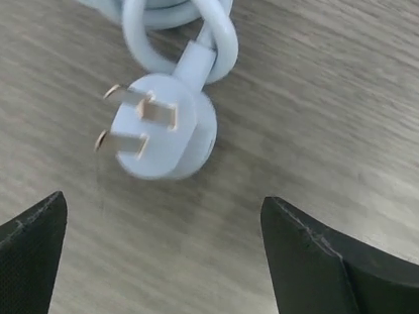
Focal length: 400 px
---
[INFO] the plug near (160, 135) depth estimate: 12.9 cm
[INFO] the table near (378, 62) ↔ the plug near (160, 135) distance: 8.3 cm
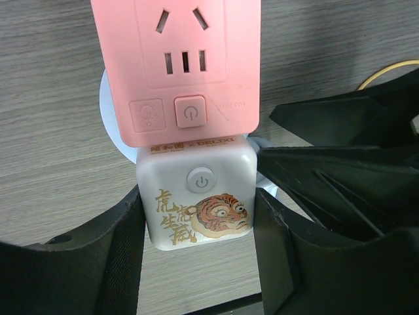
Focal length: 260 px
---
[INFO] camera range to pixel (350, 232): 14.0 cm
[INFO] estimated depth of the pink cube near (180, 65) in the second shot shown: 9.5 cm
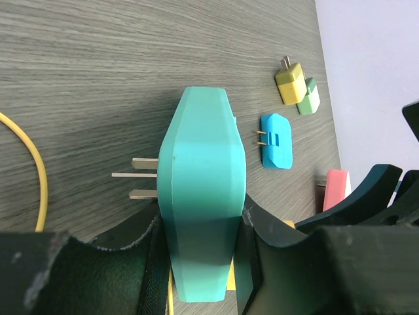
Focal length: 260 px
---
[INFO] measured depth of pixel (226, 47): 26.3 cm
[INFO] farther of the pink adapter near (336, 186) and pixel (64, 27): the pink adapter near (336, 186)
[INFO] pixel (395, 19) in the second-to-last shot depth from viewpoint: 19.7 cm
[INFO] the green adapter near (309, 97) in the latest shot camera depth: 37.7 cm
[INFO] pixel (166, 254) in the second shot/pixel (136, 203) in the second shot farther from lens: pixel (166, 254) in the second shot
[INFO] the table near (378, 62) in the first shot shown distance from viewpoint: 14.7 cm
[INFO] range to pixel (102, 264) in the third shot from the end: 17.1 cm
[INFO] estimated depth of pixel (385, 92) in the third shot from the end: 14.9 cm
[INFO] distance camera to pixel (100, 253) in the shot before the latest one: 7.0 cm
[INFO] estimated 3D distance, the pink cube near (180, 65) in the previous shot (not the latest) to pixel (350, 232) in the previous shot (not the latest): 12.4 cm
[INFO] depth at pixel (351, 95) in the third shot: 57.3 cm
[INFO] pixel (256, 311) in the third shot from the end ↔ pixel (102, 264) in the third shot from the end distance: 6.9 cm
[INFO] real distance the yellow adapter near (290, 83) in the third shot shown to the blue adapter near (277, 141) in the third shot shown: 8.9 cm
